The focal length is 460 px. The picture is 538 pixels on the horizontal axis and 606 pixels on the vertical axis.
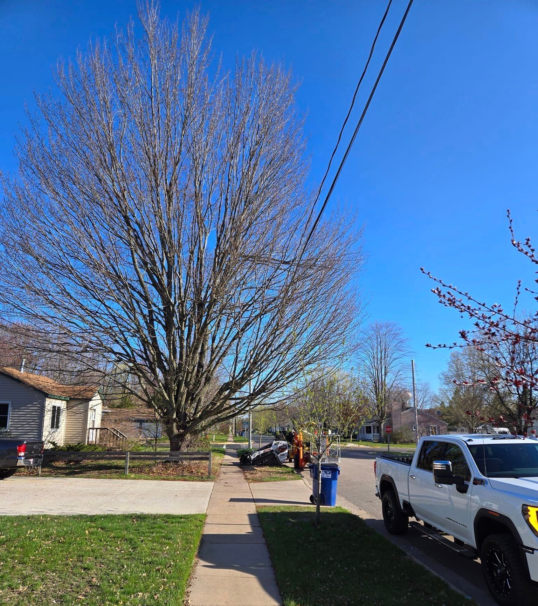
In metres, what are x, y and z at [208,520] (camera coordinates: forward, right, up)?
(8.94, -1.18, -4.26)

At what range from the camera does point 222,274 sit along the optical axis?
14000 mm

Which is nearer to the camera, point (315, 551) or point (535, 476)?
point (535, 476)

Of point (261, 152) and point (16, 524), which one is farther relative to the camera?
point (261, 152)

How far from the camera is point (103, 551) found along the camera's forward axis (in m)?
6.27

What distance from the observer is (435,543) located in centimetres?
773

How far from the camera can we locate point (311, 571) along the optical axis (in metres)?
5.93

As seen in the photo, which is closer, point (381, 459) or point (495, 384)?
point (495, 384)

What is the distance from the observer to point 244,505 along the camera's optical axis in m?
10.8

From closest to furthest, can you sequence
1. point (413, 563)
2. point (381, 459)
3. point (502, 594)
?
point (502, 594)
point (413, 563)
point (381, 459)

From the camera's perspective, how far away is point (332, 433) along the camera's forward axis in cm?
1015

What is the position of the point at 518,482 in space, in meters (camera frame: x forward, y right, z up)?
(5.18, 2.84, -2.03)

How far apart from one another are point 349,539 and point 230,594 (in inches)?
124

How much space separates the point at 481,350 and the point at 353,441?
52.0 m

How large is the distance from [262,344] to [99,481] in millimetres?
6470

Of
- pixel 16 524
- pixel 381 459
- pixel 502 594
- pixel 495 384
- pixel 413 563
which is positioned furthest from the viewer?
pixel 381 459

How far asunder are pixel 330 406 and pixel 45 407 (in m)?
17.9

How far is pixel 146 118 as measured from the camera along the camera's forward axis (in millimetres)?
13867

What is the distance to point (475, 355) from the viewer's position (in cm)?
2969

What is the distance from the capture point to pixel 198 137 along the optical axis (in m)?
14.2

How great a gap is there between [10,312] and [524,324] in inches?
553

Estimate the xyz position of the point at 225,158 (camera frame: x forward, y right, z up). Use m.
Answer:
(14.45, -1.39, 4.56)

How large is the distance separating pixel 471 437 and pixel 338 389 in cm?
379
